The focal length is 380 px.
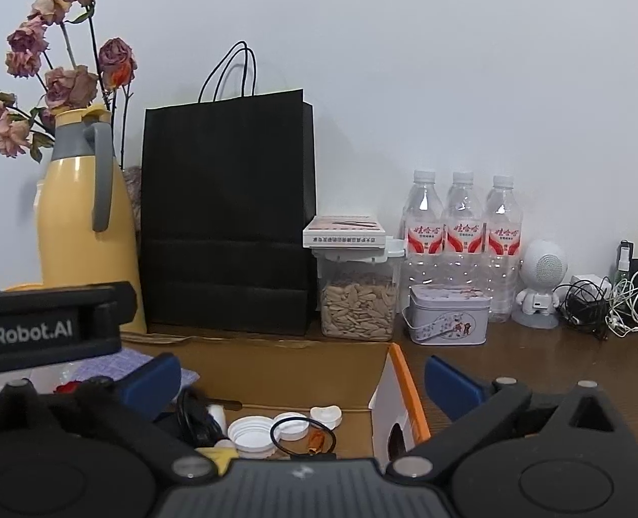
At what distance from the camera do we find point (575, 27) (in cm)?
46.6

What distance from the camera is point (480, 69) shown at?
514 millimetres

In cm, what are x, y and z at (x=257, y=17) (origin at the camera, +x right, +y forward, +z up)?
(-10.1, 53.7, 41.1)

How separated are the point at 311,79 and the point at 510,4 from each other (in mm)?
388

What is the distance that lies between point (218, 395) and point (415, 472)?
30.6cm

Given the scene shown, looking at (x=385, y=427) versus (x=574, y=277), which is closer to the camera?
(x=385, y=427)

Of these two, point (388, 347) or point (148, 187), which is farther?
point (148, 187)

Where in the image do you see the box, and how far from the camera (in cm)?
(400,388), 24.7 cm

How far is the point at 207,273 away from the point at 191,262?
0.028m

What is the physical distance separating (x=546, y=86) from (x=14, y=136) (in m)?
0.852

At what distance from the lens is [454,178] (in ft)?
1.757

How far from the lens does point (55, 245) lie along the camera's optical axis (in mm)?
373

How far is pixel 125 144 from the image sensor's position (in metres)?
0.605

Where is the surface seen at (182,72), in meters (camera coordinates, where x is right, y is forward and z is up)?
(-0.235, 0.570, 0.329)

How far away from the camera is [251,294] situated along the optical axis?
503mm

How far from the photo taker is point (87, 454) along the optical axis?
5.0 cm

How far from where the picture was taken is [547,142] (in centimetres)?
52.2

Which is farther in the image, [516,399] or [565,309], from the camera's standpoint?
[565,309]
